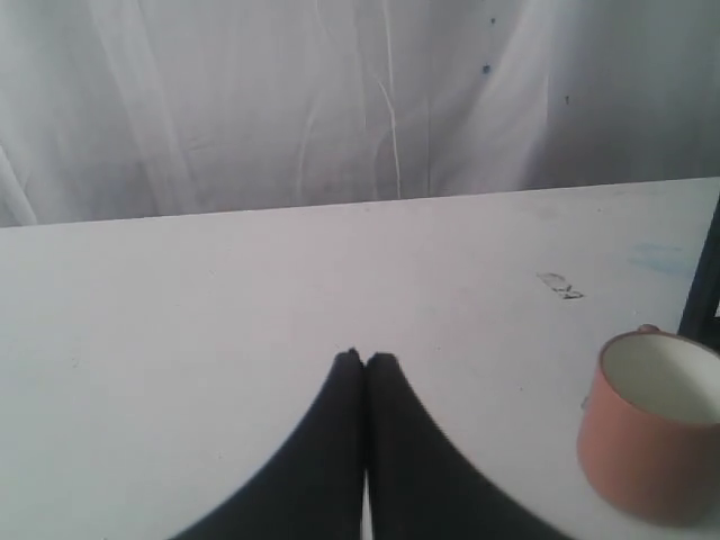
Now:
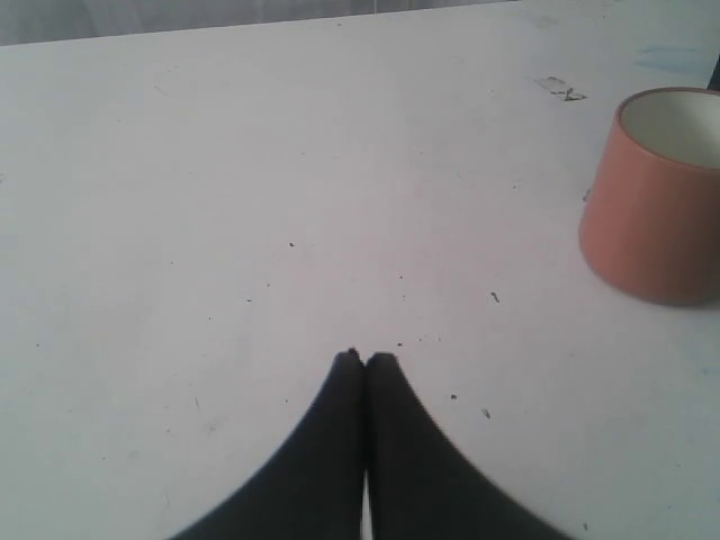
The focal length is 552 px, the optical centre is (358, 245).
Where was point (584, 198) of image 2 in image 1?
[582, 407]
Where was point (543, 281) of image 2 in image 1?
[547, 495]
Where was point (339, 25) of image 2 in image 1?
[368, 209]
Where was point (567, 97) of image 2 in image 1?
[566, 295]
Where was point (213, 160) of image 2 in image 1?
[260, 351]
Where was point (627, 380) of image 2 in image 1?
out of view
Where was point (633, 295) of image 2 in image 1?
[625, 513]
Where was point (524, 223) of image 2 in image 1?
[530, 431]
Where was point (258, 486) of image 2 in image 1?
on the gripper
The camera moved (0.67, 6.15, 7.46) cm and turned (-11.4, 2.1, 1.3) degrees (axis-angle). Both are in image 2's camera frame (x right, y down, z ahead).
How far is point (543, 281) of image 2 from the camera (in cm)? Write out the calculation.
Same point in image 1: (547, 495)
Lens distortion: small
Corrected for the turn = (547, 495) rotated by (11.4, -2.1, -1.3) degrees = (517, 366)
Shift in y = 366 − 281 = 85 px
Pixels from centre = 366 − 245 = 121 px
Depth = (focal length × move down − pixels from centre × move ahead) ÷ shift = (552 × 6.15 − 121 × 7.46) ÷ 85 = (3394.8 − 902.66) ÷ 85 = 2492.14 ÷ 85 = 29.3 cm
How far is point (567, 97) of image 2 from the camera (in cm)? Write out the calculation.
Same point in image 1: (566, 295)
Lens distortion: small
Corrected for the turn = (566, 295) rotated by (11.4, -2.1, -1.3) degrees = (543, 180)
Shift in y = 180 − 97 = 83 px
Pixels from centre = 180 − 245 = -65 px
Depth = (focal length × move down − pixels from centre × move ahead) ÷ shift = (552 × 6.15 − (-65) × 7.46) ÷ 83 = (3394.8 − (-484.9)) ÷ 83 = 3879.7 ÷ 83 = 46.7 cm
